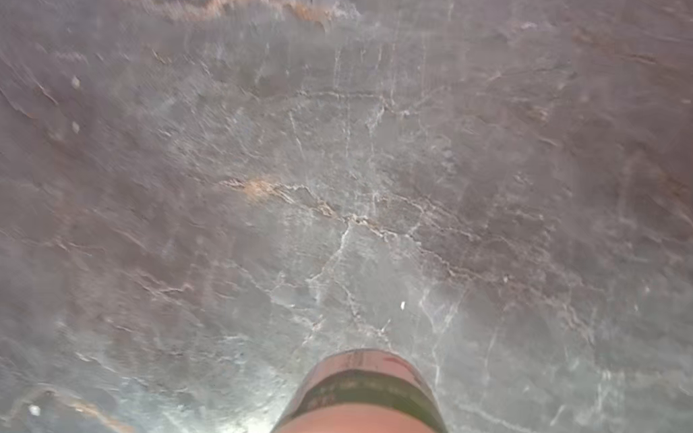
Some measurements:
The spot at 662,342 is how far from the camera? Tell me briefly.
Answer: About 8.2 inches.
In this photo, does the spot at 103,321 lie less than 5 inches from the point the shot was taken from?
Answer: no
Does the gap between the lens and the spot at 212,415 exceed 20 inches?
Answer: no
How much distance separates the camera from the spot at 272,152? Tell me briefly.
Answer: Estimated at 10.8 inches.
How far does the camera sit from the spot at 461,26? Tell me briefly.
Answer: Somewhere near 9.9 inches.
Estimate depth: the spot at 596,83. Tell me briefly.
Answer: Somewhere near 9.1 inches.
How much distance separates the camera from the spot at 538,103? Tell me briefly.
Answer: About 9.3 inches.
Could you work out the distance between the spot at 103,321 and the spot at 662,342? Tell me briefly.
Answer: Roughly 12.6 inches.
